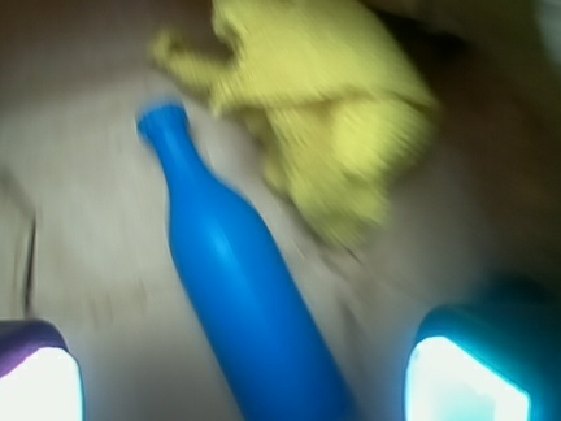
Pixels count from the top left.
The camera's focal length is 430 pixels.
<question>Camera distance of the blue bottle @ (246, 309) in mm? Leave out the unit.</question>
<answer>128</answer>
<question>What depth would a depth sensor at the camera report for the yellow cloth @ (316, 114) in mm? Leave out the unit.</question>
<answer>114</answer>
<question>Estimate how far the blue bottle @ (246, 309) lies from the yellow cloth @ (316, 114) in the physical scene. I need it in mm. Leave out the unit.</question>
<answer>60</answer>
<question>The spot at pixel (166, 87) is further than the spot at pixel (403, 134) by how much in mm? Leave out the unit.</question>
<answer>43</answer>
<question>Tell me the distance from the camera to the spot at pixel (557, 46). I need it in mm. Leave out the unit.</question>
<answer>70</answer>
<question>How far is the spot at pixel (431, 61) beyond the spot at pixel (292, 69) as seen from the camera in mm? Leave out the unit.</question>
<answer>33</answer>
